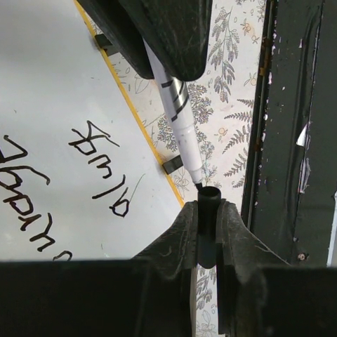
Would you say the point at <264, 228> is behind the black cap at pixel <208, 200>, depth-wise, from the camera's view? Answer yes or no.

Yes.

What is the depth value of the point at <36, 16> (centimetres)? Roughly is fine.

28

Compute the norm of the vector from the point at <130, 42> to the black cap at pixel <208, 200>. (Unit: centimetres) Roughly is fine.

7

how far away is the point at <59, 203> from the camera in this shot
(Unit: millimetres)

249

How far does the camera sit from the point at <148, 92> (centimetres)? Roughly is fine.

36

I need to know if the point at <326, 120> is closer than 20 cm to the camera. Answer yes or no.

No.

